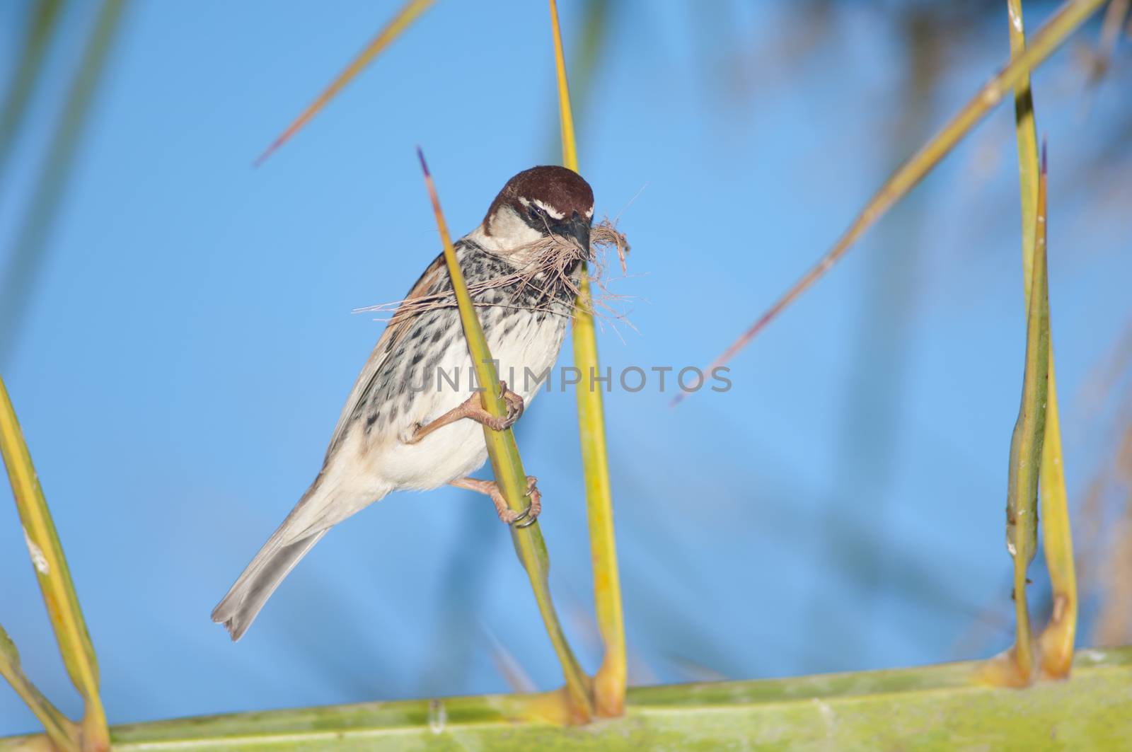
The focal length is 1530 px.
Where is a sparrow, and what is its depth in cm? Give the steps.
Position in the image: (422, 367)
Endpoints: (235, 639), (588, 187)
Size in pixels = sqrt((588 - 235)^2 + (639 - 187)^2) = 574 px
Physical size: about 14.0 cm
Depth = focal length * physical size / size in pixels = 1530 * 14.0 / 574 = 37.3 cm
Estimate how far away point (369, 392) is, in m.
0.393
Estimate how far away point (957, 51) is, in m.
0.361
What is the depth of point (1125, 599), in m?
0.286
